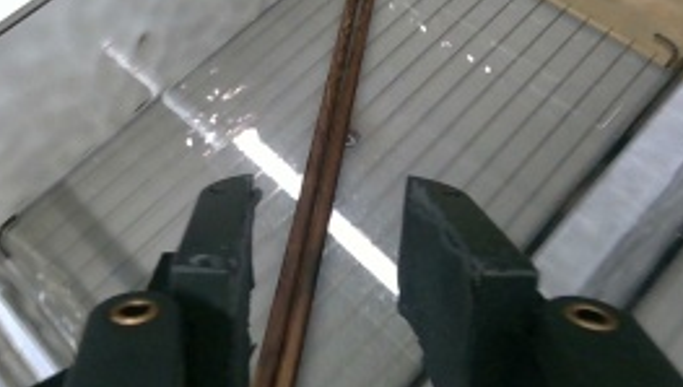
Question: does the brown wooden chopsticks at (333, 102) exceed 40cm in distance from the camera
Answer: no

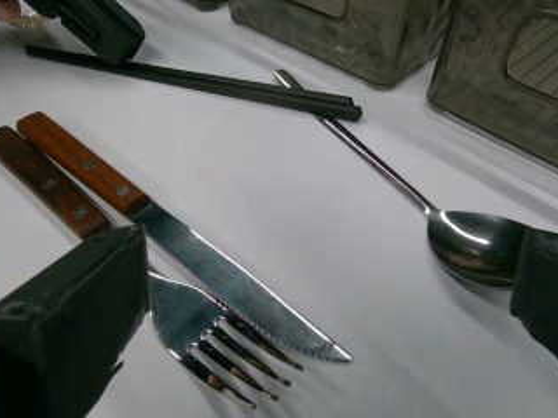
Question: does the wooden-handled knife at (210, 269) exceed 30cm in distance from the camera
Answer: no

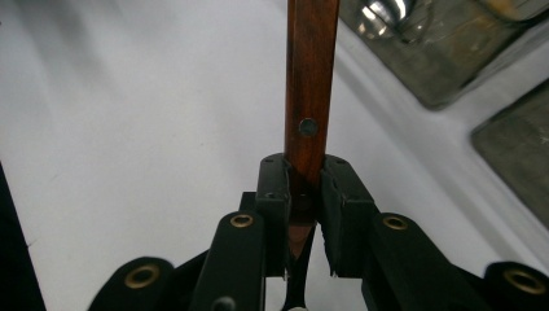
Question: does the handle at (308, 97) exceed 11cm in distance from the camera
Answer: no

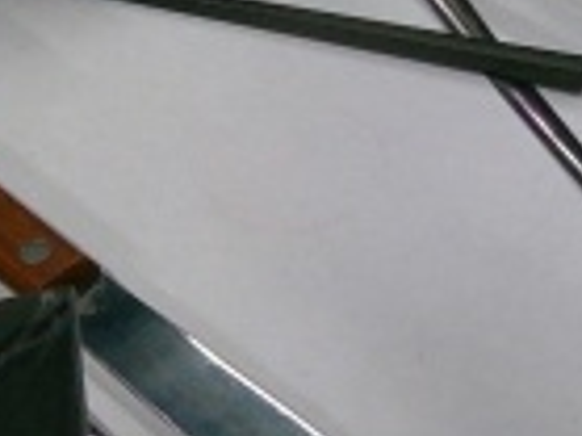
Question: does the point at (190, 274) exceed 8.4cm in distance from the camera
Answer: yes

